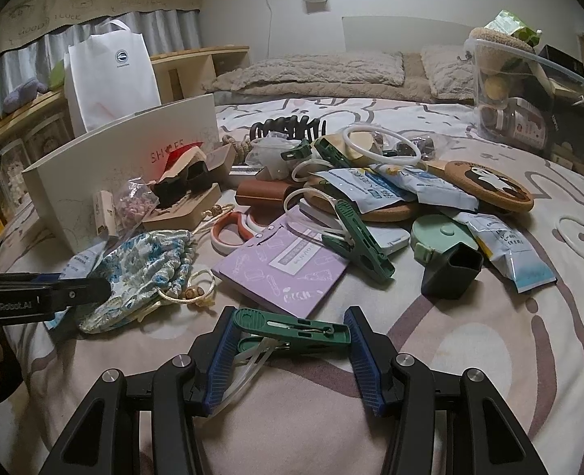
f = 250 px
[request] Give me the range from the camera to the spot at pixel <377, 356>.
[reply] 7.7 cm
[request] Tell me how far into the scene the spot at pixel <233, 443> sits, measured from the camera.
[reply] 7.0 cm
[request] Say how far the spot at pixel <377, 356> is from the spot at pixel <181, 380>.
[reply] 6.6 cm
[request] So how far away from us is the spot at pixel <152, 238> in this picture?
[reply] 16.9 cm
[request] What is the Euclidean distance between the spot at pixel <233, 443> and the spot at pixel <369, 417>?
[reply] 5.3 cm
